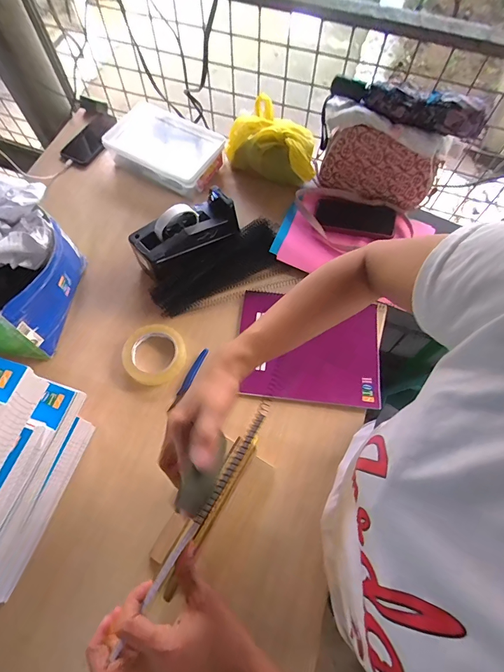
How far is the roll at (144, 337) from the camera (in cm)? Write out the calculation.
Opposite edges: (121, 355), (186, 355)
Actual span ~ 11.3 cm
Apparent span = 186 - 121 = 65 px
Focal length ~ 360 px
Depth = focal length * actual span / apparent span = 360 * 11.3 / 65 = 62.6 cm
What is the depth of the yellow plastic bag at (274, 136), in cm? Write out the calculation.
Opposite edges: (235, 119), (310, 181)
Actual span ~ 19.9 cm
Apparent span = sqrt((310 - 235)**2 + (181 - 119)**2) = 97 px
Depth = focal length * actual span / apparent span = 360 * 19.9 / 97 = 73.9 cm
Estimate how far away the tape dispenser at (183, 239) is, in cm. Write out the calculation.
Opposite edges: (137, 259), (233, 202)
Actual span ~ 20.6 cm
Apparent span = sqrt((233 - 137)**2 + (259 - 202)**2) = 112 px
Depth = focal length * actual span / apparent span = 360 * 20.6 / 112 = 66.2 cm
